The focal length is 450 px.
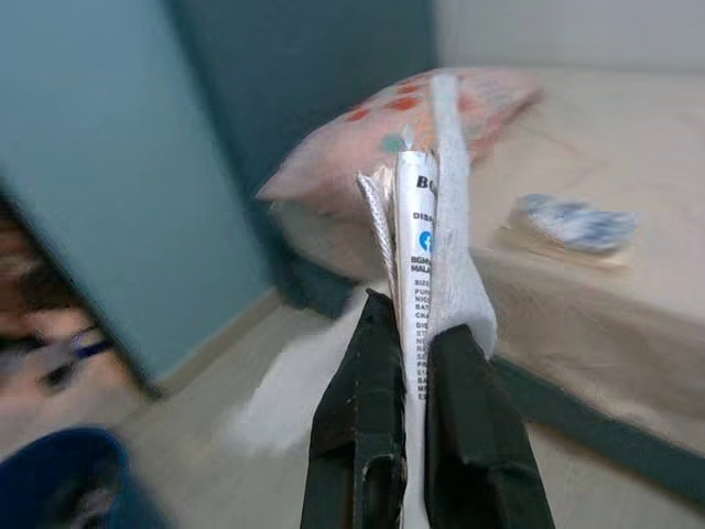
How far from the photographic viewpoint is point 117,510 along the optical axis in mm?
729

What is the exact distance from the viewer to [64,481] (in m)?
0.86

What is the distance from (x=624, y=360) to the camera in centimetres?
64.6

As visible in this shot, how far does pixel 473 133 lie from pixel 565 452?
64.9 centimetres

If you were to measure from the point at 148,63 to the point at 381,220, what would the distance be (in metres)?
0.97

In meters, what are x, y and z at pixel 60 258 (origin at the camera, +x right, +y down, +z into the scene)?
(-0.591, -0.013, 0.893)

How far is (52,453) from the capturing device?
2.736ft

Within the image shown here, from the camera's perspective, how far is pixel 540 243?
0.69m

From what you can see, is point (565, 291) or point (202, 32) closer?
point (565, 291)

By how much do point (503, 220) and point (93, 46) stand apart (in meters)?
0.80

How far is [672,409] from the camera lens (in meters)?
0.64

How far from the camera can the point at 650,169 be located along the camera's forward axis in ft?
2.66

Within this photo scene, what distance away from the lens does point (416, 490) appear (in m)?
0.07

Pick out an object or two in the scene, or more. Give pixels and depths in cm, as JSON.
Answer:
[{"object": "white printed wrapper", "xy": [418, 236], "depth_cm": 9.6}]

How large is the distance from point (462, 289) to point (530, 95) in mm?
1112

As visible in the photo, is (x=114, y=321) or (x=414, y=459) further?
(x=114, y=321)

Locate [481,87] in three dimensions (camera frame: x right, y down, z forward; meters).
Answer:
(0.259, -0.370, 0.940)

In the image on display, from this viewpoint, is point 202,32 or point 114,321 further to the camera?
point 114,321
